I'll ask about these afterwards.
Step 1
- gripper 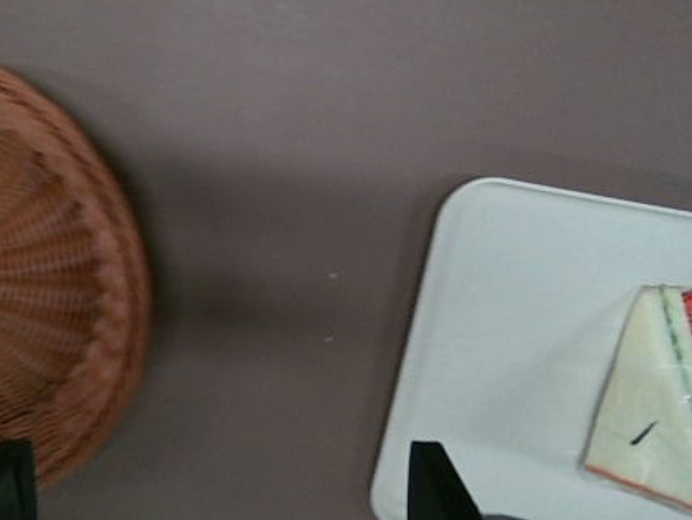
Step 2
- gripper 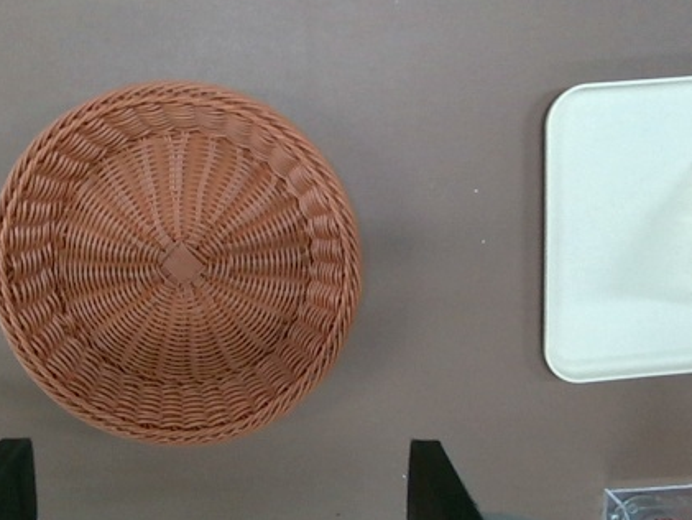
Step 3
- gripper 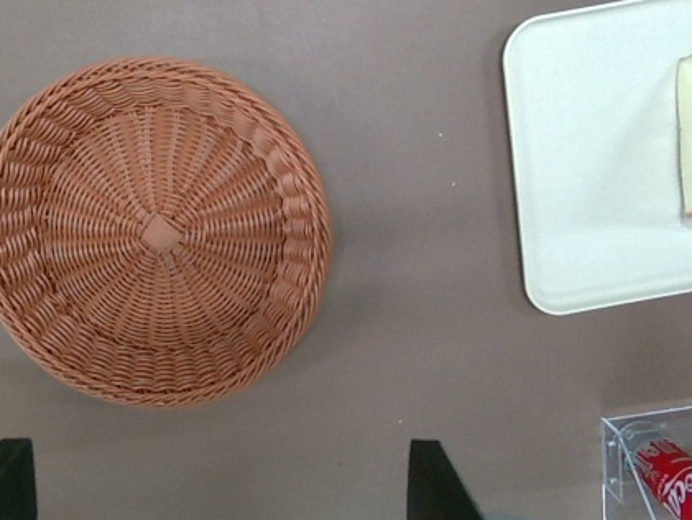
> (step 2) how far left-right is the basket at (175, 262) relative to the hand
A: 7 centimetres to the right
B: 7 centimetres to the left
B
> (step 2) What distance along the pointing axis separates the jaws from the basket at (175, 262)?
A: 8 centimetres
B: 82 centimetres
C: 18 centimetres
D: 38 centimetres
D
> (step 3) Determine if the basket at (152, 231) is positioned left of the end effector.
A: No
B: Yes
B
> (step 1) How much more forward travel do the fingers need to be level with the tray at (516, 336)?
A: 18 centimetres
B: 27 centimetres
B
